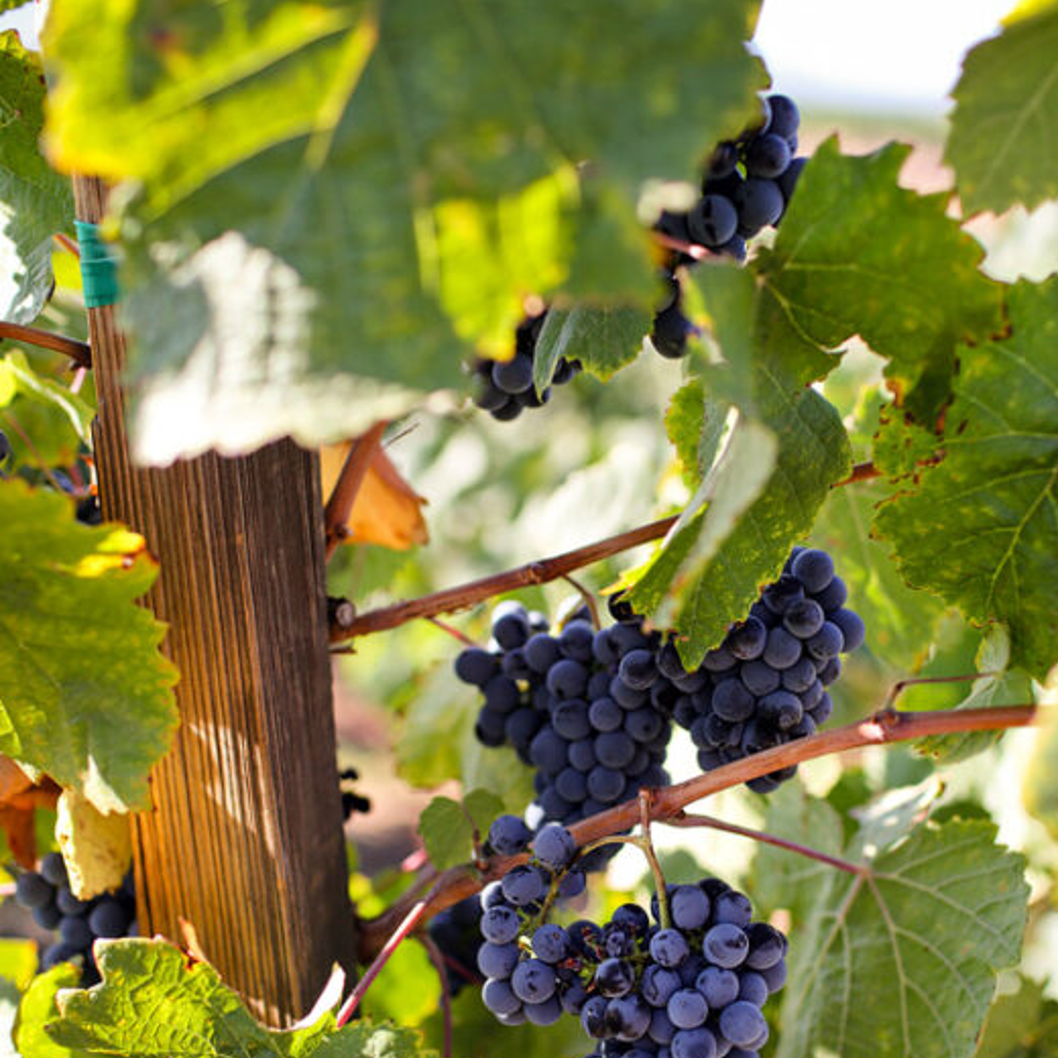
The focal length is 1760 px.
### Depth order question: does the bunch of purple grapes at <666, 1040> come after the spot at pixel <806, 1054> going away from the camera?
No

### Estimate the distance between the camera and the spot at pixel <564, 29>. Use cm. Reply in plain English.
It's about 37.9 centimeters away.

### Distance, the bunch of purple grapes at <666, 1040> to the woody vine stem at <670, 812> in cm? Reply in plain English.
Straight line: 7.0 centimeters.

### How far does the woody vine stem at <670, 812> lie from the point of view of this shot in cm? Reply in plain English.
I'd estimate 52.1 centimeters.

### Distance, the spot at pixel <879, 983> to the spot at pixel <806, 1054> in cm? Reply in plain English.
About 4.2 centimeters, straight-line.

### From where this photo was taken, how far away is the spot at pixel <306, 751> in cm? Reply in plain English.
Maybe 56.4 centimeters.

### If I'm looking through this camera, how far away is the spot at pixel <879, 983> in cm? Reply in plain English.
The depth is 65.0 centimeters.

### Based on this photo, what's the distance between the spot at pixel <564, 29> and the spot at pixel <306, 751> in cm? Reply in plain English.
They're about 26.0 centimeters apart.

